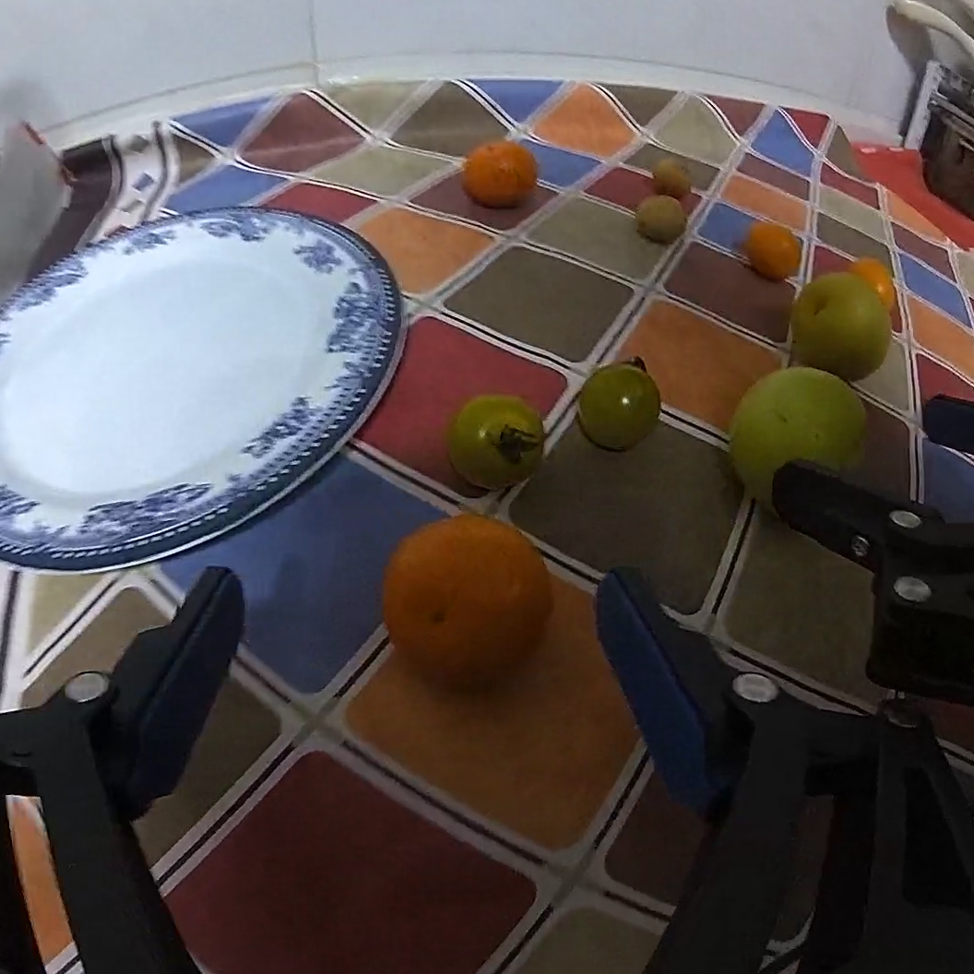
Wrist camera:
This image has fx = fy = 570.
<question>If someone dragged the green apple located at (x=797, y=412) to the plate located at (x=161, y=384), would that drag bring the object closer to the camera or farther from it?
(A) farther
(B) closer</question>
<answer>A</answer>
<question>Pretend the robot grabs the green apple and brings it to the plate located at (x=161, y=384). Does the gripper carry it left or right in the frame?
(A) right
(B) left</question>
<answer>B</answer>
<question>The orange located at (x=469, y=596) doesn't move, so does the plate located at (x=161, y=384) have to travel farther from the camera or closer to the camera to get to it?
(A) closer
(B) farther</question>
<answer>A</answer>
